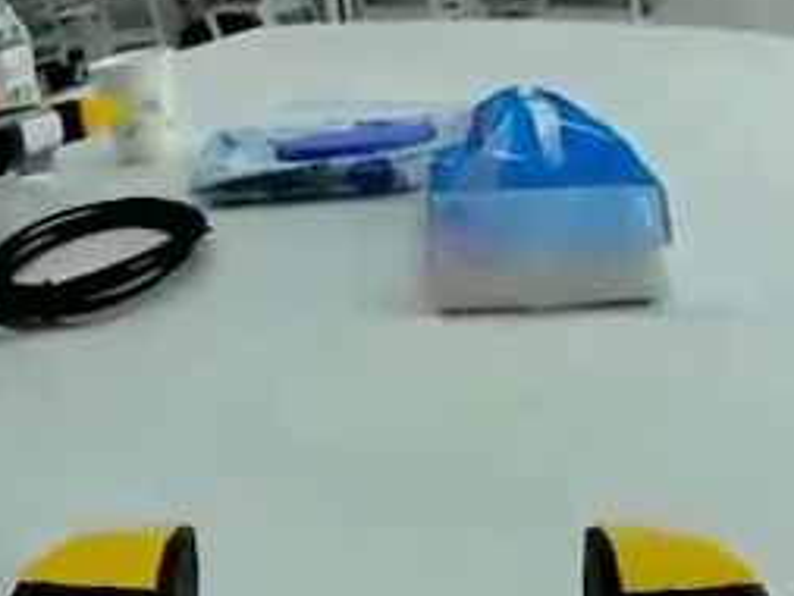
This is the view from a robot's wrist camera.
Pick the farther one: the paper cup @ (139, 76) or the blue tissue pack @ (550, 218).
paper cup
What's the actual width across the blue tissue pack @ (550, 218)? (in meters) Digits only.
0.101
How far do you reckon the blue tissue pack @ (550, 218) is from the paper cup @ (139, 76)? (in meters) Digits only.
0.383
